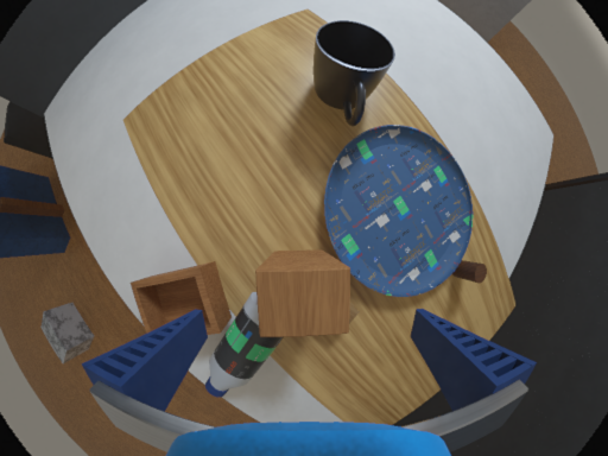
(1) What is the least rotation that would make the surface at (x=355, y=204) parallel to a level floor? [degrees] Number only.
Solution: 0
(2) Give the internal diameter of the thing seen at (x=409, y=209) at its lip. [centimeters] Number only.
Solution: 21
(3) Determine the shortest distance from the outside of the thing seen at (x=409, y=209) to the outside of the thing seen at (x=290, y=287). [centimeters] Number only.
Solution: 1
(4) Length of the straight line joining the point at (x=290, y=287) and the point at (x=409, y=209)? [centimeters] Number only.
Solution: 20
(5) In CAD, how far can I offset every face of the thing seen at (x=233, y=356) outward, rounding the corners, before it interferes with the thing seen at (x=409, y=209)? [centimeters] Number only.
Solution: 8
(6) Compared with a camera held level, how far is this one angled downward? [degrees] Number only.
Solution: 87
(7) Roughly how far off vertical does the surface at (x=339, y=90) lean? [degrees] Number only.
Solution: 4
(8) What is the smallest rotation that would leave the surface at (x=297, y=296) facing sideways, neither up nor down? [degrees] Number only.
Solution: 90
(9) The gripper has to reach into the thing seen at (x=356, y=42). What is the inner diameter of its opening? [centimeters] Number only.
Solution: 8
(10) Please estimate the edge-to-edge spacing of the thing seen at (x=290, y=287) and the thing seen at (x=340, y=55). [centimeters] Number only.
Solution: 14
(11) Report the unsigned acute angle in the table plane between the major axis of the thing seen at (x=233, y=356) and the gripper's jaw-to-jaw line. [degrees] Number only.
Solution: 56
